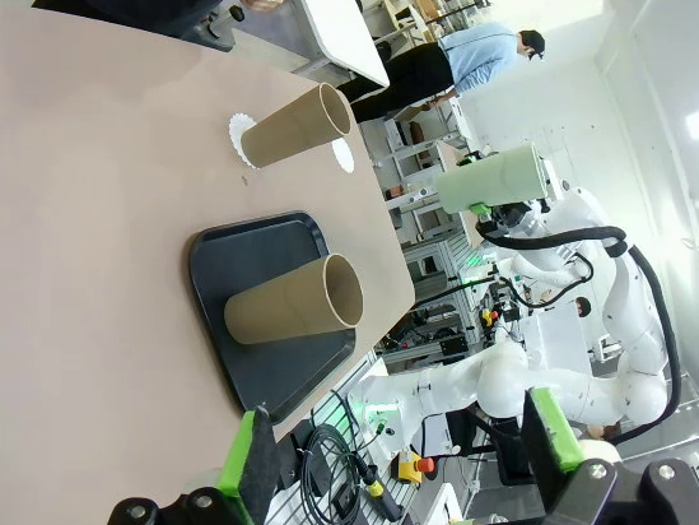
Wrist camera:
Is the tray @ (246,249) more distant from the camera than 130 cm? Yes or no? No
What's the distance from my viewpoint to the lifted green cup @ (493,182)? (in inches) 26.6 in
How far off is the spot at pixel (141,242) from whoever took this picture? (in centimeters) 47.9 cm
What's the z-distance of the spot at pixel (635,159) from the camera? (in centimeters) 472.5 cm
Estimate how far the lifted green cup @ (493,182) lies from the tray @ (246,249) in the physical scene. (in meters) 0.382 m
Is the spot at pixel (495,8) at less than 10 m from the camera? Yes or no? Yes
